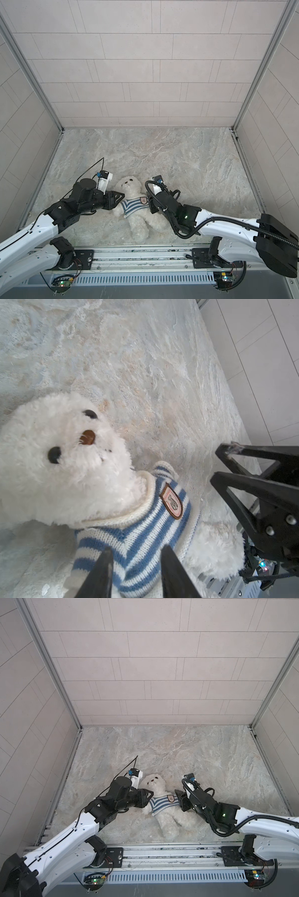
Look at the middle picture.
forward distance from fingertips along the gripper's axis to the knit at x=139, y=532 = 4.6 centimeters
